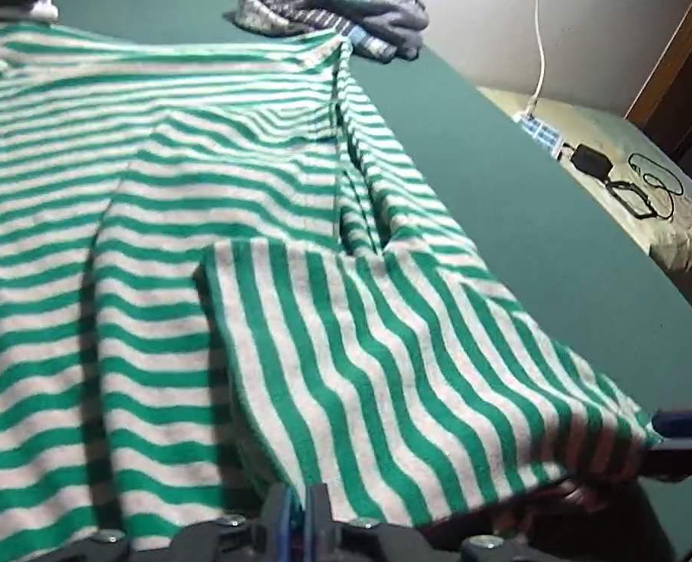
### Work out how far the surface at 163,177 is from the camera's viewpoint. [centimeters] Leave out the unit.
31.0

### Compute the norm of the vector from the surface at 586,143 to the surface at 300,61. [centimeters] Leave out the unit.
74.9

### How much is the distance from the surface at 363,482 to the surface at 102,331, in centimeters? Leave out the unit.
12.7

### Is the surface at 300,61 more distant from the camera than 100 cm? Answer yes or no.
no

### I'd like to know the distance between the surface at 532,387 and the surface at 163,177. [centimeters] Leave out the unit.
22.8

